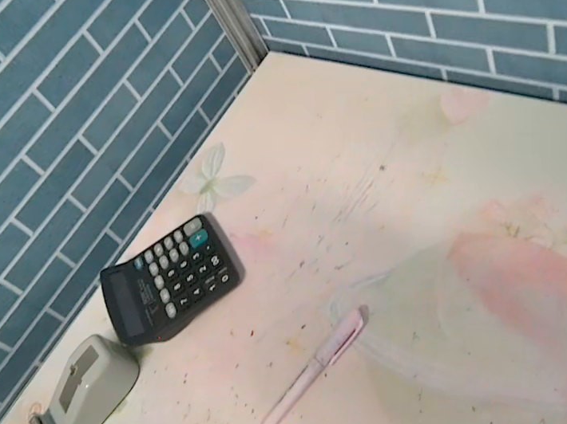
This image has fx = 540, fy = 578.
Imagine looking back at the camera from the far side of the scene. Would the pale pink pen @ 353,322 be on your left or right compared to the grey stapler @ 97,378?
Answer: Left
If the black calculator @ 161,288 and the pale pink pen @ 353,322 swapped places, on which side of the black calculator @ 161,288 would the pale pink pen @ 353,322 then be in the image, left or right?
Answer: Left
Where should a text box go to avoid covering the grey stapler @ 97,378, right or left?
Answer: Right
